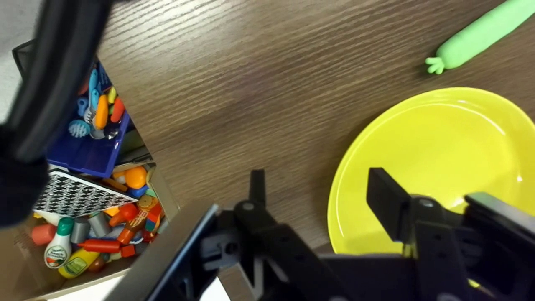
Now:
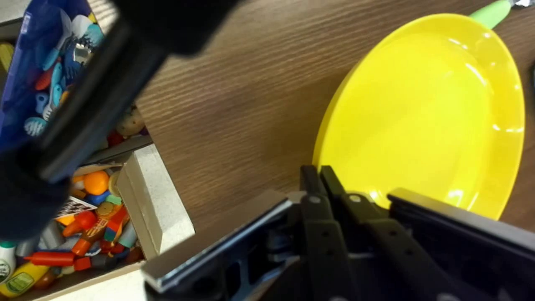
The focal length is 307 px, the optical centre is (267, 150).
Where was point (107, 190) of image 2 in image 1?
[145, 184]
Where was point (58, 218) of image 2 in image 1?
[104, 209]
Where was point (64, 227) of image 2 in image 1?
[110, 218]
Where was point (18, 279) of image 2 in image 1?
[74, 263]
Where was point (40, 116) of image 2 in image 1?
[81, 119]
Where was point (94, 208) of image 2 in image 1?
[135, 201]
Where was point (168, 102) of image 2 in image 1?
[164, 120]
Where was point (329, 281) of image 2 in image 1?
on the gripper
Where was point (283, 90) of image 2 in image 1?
[278, 103]
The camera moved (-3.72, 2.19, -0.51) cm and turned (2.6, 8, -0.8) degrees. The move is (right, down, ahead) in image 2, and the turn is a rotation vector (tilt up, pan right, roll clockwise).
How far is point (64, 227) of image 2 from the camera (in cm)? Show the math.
In image 1: (110, 218)
Lens distortion: small
Without the rotation = (110, 218) rotated by (-2.6, -8, 0.8) degrees = (48, 237)
Parallax in x = 48 − 64 = -16 px
Pixels from centre = 48 − 267 = -219 px
Depth = (focal length × move right − pixels from centre × move ahead) ÷ parallax = (307 × (-3.72) − (-219) × (-0.51)) ÷ (-16) = (-1142.04 − 111.69) ÷ (-16) = -1253.73 ÷ (-16) = 78.4 cm
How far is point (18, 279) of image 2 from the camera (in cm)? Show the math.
In image 1: (74, 263)
Lens distortion: small
Without the rotation = (74, 263) rotated by (-2.6, -8, 0.8) degrees = (1, 289)
Parallax in x = 1 − 18 = -17 px
Pixels from centre = 1 − 267 = -266 px
Depth = (focal length × move right − pixels from centre × move ahead) ÷ parallax = (307 × (-3.72) − (-266) × (-0.51)) ÷ (-17) = (-1142.04 − 135.66) ÷ (-17) = -1277.7 ÷ (-17) = 75.2 cm
